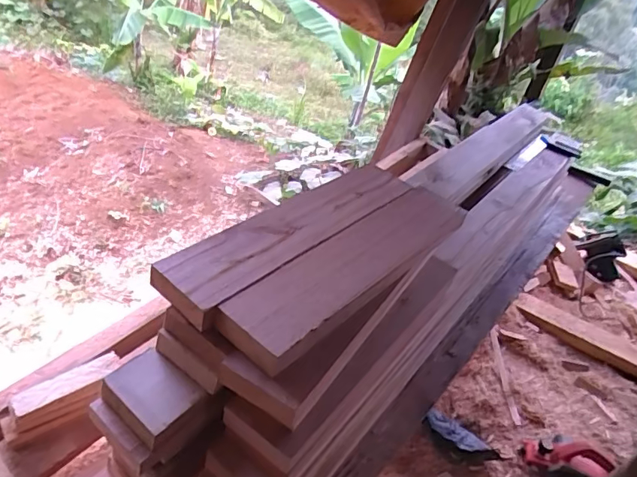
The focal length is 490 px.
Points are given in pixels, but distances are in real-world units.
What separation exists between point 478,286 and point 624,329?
1.34 meters

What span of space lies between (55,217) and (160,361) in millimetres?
2370

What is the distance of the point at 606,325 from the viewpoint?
2022 millimetres

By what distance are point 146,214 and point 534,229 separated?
7.016 feet

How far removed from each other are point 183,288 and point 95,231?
2.32 metres

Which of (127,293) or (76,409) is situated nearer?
(76,409)

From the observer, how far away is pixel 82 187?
2.58 meters

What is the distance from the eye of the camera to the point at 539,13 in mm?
2125

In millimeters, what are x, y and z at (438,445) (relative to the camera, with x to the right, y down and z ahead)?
(353, 619, 1493)

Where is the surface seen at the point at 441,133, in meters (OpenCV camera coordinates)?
(0.553, -0.477, 2.282)

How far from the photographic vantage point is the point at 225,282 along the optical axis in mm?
473

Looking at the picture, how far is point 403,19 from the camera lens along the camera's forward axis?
49.98 inches

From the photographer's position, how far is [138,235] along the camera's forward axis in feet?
8.76

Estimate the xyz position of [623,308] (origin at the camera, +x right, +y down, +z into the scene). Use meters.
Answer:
(1.252, 0.291, 2.140)

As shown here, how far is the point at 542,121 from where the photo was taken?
4.442ft

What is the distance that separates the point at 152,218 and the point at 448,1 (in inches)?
75.99

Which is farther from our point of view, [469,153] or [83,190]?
[83,190]

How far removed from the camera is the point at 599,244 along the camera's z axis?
227.1 centimetres

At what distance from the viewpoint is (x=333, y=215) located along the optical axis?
0.61 meters

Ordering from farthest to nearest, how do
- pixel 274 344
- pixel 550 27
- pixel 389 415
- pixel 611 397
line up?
pixel 550 27 > pixel 611 397 > pixel 389 415 > pixel 274 344

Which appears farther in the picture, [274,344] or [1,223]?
[1,223]

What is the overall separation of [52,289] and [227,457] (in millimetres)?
2146

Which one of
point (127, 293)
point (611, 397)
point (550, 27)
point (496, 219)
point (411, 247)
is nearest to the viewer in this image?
point (411, 247)
